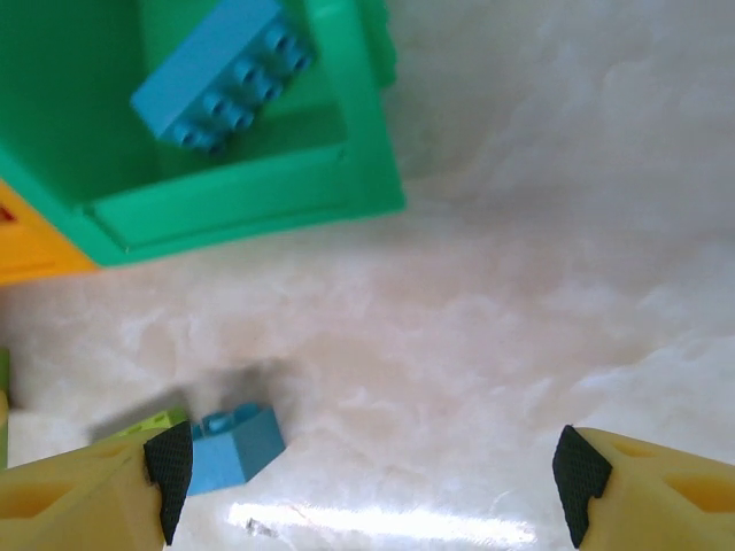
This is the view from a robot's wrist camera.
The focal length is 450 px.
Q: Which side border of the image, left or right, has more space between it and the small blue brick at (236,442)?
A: Right
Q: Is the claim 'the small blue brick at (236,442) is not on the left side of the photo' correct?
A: No
